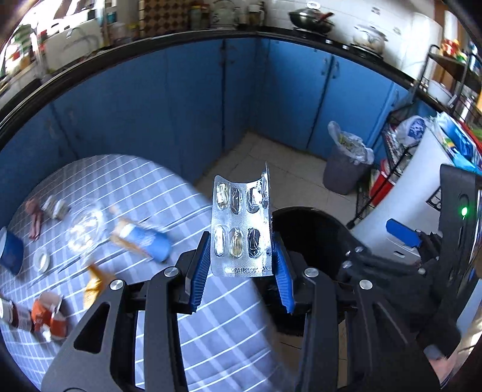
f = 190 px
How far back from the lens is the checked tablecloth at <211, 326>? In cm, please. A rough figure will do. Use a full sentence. The checked tablecloth at <211, 326> has a depth from the camera of 15 centimeters.
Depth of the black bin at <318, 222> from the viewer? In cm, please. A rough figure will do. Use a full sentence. Relative to the camera, the black bin at <318, 222> sits at a depth of 33 centimeters.
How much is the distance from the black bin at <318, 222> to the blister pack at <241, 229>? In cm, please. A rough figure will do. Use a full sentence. The estimated distance from the blister pack at <241, 229> to the black bin at <318, 222> is 27 centimeters.
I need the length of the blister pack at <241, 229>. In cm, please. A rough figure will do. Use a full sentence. A ruler laid along the blister pack at <241, 229> would read about 6 centimeters.
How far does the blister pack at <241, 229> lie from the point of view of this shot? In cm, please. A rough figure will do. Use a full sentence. The distance between the lens and the blister pack at <241, 229> is 11 centimeters.
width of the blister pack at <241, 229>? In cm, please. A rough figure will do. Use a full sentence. The width of the blister pack at <241, 229> is 4 centimeters.
